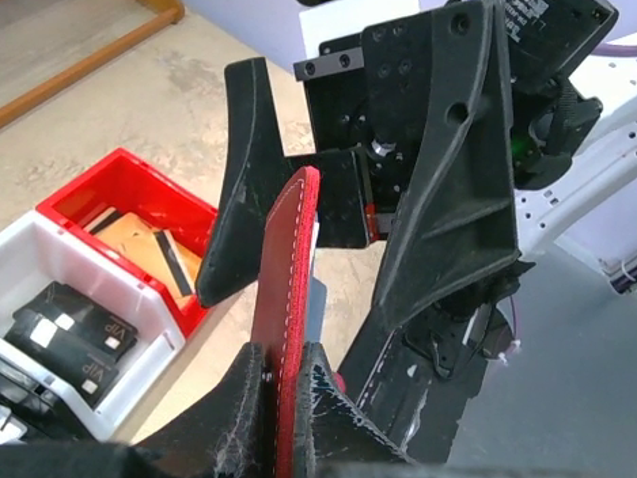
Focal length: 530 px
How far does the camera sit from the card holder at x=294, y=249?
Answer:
12.4 cm
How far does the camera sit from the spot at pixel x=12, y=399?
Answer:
41.2 cm
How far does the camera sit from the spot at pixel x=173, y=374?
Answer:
51.2 cm
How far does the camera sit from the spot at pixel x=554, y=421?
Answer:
64.6 cm
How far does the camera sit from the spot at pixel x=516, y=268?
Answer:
58.7 cm
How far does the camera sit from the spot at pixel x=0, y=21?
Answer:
71.0 cm
